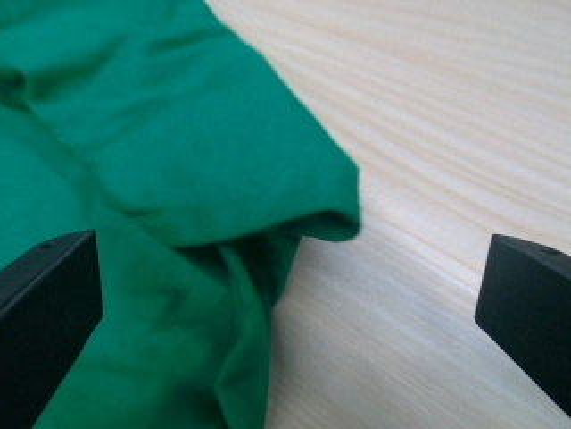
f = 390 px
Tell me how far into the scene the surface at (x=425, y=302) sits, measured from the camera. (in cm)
Somewhere near 13.8 cm.

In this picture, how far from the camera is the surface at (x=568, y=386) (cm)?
It's roughly 7.5 cm from the lens.

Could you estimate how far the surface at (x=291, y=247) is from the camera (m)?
The surface at (x=291, y=247) sits about 0.137 m away.

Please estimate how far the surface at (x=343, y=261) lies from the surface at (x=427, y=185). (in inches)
Best guess: 2.0 in.

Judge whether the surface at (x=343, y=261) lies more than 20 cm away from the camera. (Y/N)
N

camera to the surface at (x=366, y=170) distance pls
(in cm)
I'd say 16.7 cm.

